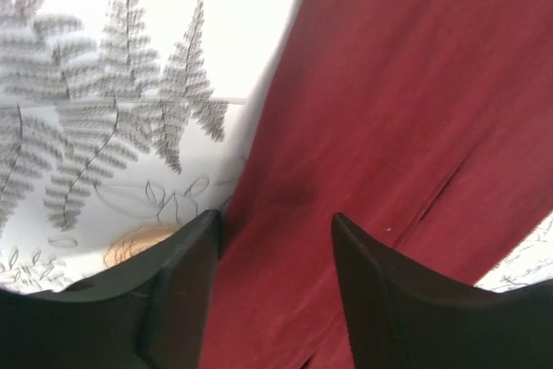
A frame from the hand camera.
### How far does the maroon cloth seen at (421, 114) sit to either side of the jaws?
Relative to the jaws, the side-to-side position of the maroon cloth is 6.2 centimeters to the right.

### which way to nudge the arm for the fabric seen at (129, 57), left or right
The fabric seen at (129, 57) lies to the gripper's left.

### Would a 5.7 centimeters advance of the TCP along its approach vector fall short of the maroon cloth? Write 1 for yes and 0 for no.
0

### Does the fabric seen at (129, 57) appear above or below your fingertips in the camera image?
In the camera image, the fabric seen at (129, 57) is above the fingertips.

